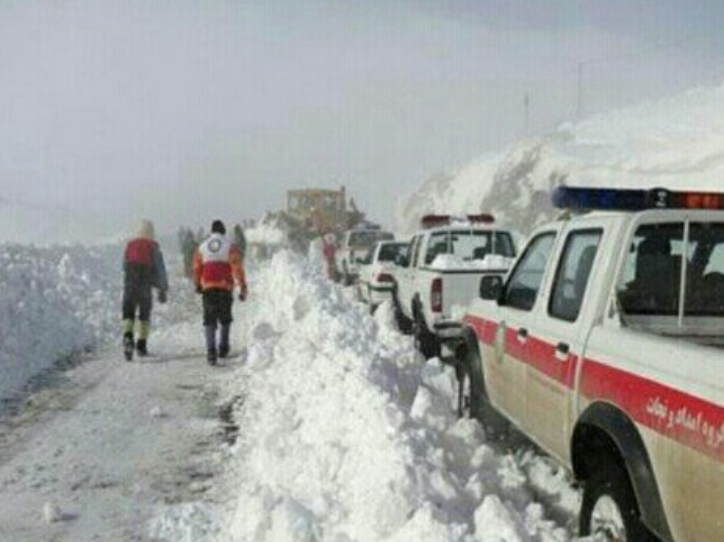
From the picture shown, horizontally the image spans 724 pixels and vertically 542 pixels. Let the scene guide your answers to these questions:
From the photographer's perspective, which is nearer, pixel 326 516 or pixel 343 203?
pixel 326 516

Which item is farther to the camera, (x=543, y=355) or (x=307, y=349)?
(x=307, y=349)

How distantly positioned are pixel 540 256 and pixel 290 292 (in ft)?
33.5

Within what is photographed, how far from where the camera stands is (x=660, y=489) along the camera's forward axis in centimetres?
354

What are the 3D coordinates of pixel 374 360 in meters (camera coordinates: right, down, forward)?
(0.12, 0.85, 7.81)

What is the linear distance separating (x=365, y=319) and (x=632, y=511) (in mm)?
8013

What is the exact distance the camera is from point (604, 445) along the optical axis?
4.17 meters

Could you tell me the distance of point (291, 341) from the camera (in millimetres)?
10963

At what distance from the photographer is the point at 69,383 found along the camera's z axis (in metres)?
10.2

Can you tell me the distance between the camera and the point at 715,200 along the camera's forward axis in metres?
4.83

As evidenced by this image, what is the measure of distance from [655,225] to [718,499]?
194 centimetres

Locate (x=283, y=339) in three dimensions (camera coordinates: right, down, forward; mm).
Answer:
(-1085, 955, 11312)

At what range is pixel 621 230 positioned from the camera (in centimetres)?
462

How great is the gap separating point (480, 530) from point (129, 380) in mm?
7168

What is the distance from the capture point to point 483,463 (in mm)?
5628

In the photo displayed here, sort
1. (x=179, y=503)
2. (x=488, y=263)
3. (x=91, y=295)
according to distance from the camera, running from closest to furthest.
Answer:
(x=179, y=503) < (x=488, y=263) < (x=91, y=295)

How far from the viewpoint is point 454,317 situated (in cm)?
1098

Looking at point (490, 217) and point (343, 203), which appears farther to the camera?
point (343, 203)

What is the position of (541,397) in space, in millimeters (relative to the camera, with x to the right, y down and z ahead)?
(1139, 803, 5197)

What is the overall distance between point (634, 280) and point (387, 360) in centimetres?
375

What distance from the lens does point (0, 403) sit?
29.4 feet

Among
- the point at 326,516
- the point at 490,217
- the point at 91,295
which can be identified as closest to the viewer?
the point at 326,516

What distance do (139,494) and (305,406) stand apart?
5.95ft
